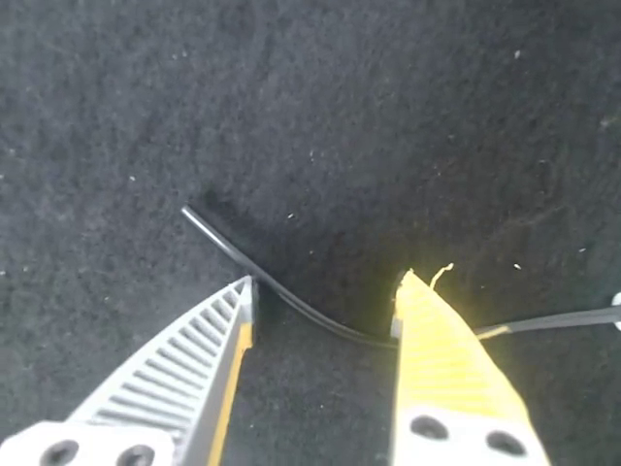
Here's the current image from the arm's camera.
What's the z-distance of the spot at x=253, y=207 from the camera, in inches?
4.7 in
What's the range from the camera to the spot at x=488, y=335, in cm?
13.1 cm
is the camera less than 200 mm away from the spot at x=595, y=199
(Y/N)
Y
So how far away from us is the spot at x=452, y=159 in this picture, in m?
0.119 m
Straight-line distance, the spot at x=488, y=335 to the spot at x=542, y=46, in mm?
81 mm
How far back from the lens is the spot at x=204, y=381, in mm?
86 mm
